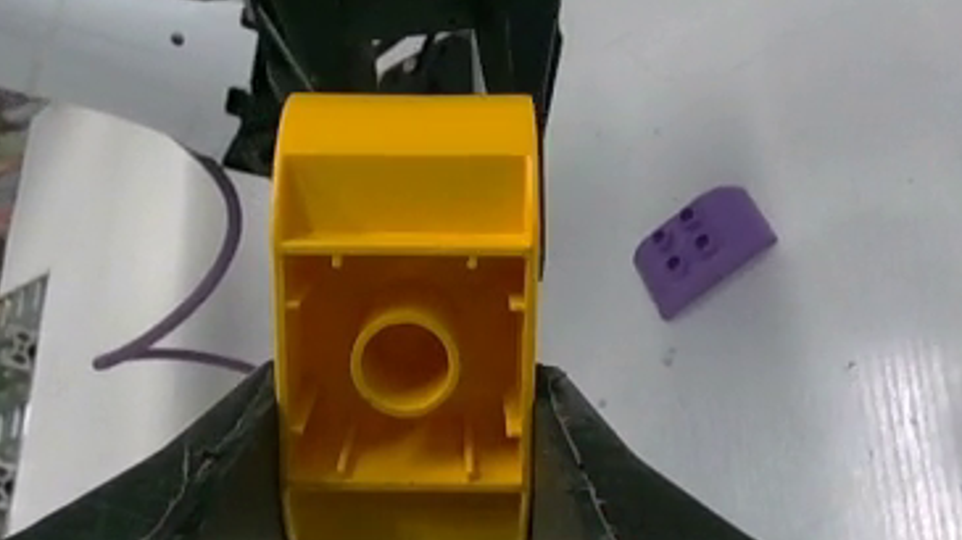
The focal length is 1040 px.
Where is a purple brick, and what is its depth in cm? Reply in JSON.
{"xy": [718, 233], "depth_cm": 45.5}
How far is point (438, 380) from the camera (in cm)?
12.3
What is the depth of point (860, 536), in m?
0.389
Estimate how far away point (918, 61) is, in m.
0.438
